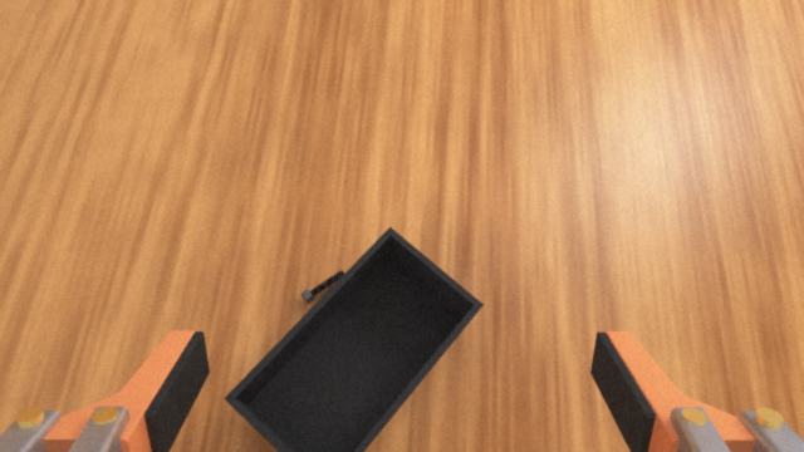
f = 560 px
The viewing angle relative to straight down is 24°.
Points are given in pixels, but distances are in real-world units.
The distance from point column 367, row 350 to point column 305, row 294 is 1.3 inches.
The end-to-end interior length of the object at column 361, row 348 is 3.0 inches.
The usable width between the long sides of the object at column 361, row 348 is 1.5 inches.
